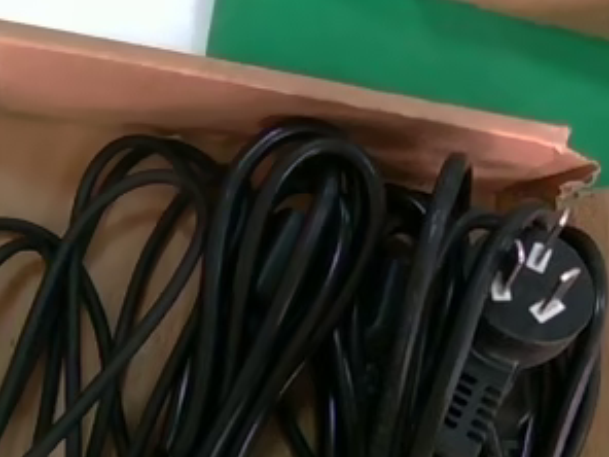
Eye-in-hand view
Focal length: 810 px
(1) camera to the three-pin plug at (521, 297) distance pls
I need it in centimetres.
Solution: ~20.9 cm.
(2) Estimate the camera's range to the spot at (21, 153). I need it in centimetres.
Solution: ~25.2 cm.
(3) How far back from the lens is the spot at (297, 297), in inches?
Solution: ~8.7 in.
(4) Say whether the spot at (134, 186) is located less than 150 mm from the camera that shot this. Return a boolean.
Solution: False
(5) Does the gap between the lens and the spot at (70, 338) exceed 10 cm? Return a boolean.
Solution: True
